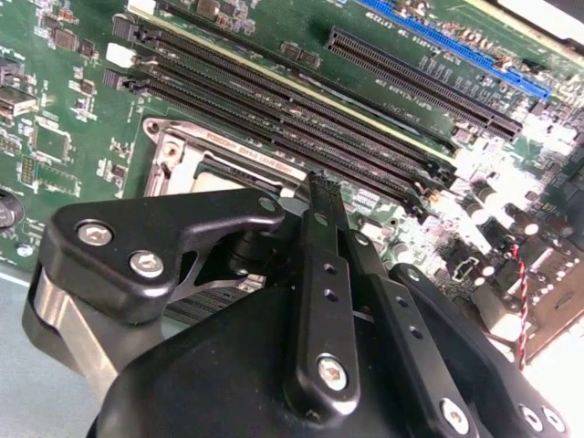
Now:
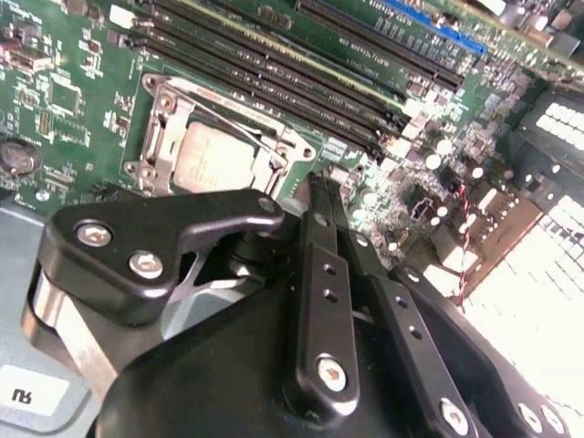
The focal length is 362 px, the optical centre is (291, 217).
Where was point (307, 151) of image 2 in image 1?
hidden
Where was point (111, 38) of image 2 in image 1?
[108, 79]
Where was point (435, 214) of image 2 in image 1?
[480, 275]
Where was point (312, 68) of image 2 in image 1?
[343, 113]
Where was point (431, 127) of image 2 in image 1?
[477, 177]
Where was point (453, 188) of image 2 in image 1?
[503, 247]
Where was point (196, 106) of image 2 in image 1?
[206, 154]
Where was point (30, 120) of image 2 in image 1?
[11, 168]
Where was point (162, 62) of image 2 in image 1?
[167, 105]
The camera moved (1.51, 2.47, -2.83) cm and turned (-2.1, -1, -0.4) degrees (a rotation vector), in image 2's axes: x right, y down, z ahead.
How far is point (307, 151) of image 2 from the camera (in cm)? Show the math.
In image 1: hidden, so can't triangulate
Depth ≈ 21.0 cm
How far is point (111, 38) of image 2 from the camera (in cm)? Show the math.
In image 1: (108, 79)
Lens distortion: small
Without the rotation = (108, 79) rotated by (2.1, 1, 0.4) degrees = (114, 64)
Shift in y = 64 - 38 = 26 px
Pixels from centre = 64 - 217 = -153 px
Depth = (focal length * move down - pixels from centre * move ahead) / shift = (362 * 2.47 - (-153) * (-2.83)) / 26 = (894.14 - 432.99) / 26 = 461.15 / 26 = 17.7 cm
